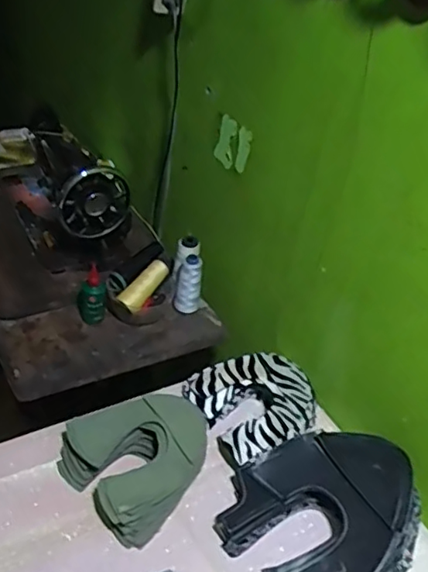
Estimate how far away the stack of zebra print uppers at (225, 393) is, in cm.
85.5
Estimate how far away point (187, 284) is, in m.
1.016
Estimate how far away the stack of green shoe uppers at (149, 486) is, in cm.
78.5
